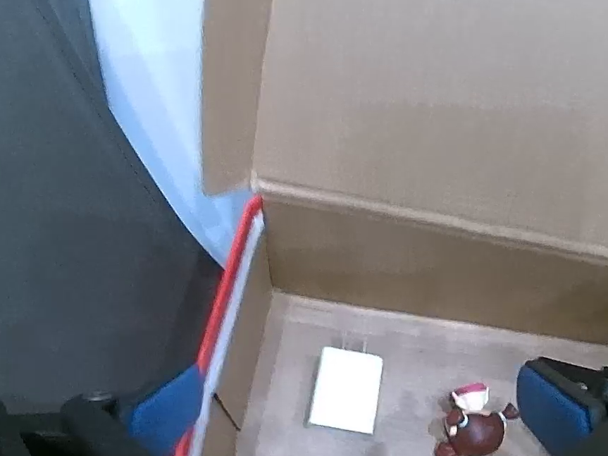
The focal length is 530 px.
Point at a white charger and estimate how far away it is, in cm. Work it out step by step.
Pixel: (344, 390)
Endpoints: (339, 429), (352, 350)
Size in the image = sqrt((352 - 339)^2 + (429 - 350)^2) = 80 px
Physical size: about 4.7 cm
Depth = focal length * physical size / size in the image = 530 * 4.7 / 80 = 31.1 cm
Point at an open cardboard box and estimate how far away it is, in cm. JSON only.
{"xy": [578, 257], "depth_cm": 25.5}
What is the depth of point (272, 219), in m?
0.270
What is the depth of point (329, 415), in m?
0.287
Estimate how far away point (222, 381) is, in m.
0.235
